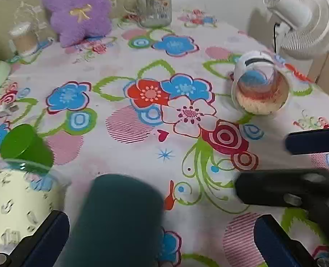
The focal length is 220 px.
Question: Q: distance between the dark teal cup near 115,244 and the cream patterned cup near 24,208?
Answer: about 7.8 cm

Question: I want to know how far the green cup near 26,146 is from the floral tablecloth near 143,121.
Answer: about 13.9 cm

Question: What's the distance from my viewpoint to the green cup near 26,146?
Answer: about 19.2 cm

Question: What is the distance between the camera and the dark teal cup near 115,244?
Answer: about 12.5 cm

Question: Which one is deeper in the image, the floral tablecloth near 143,121 or the cream patterned cup near 24,208?
Answer: the floral tablecloth

Question: Tell me the distance from the viewpoint to the surface at 232,171.
Answer: about 22.0 cm

Question: Which has the lower depth value, the surface at 230,219 or the surface at 46,9?
Answer: the surface at 230,219

Question: Next, the distance between the surface at 177,174 and the surface at 281,232.
Answer: about 14.1 cm

